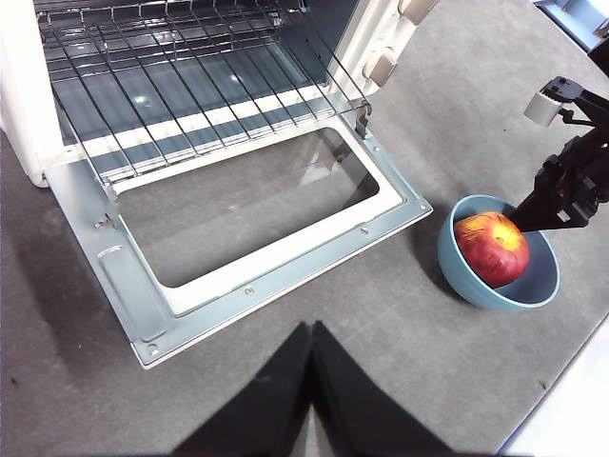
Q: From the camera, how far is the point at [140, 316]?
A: 28.7 centimetres
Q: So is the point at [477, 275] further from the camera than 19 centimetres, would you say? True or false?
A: true
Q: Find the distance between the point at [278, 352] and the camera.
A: 10.1 centimetres
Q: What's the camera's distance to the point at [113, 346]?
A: 31.1 centimetres
